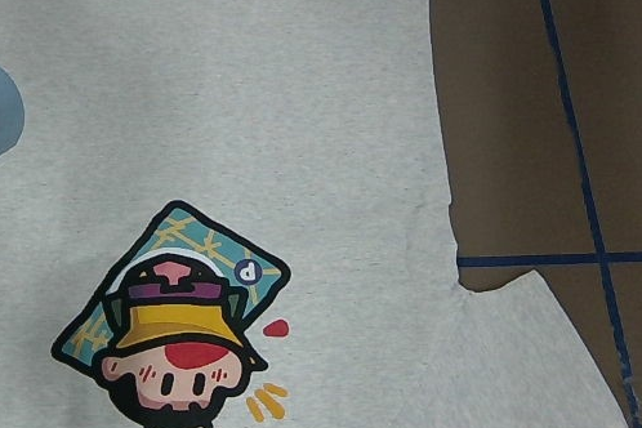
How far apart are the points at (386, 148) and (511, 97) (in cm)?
15.0
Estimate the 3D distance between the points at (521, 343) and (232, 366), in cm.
26.6
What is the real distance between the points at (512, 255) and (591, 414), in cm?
15.6
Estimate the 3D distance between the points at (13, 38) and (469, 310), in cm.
53.3
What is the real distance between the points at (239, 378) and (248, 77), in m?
0.306
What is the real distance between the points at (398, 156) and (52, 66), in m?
0.365
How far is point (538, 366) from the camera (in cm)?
80.6
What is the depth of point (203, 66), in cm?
92.5
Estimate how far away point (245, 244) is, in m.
0.838
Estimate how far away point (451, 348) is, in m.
0.810
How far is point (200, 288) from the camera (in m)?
0.822
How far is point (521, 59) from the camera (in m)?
0.951
